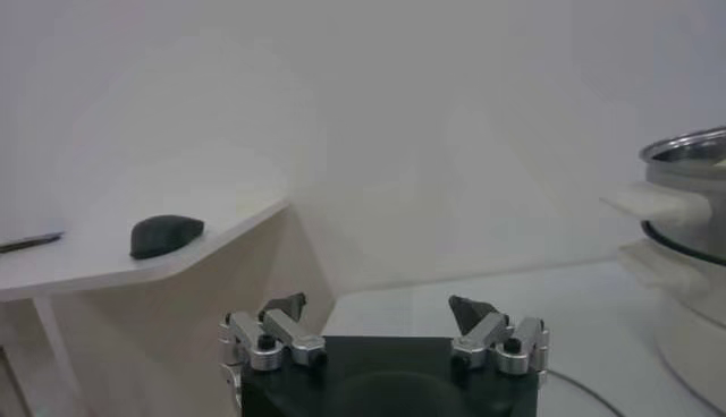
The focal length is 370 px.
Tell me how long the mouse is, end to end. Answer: around 89 millimeters
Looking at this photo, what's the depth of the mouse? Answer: around 433 millimeters
